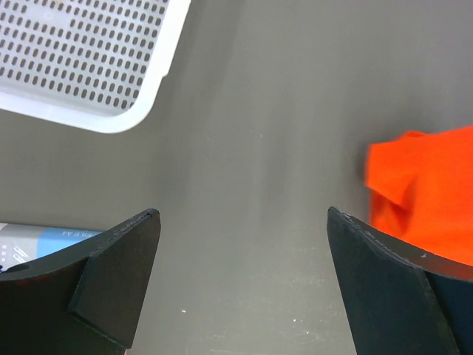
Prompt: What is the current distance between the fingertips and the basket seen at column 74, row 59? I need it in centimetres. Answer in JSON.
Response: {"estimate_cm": 31.8}

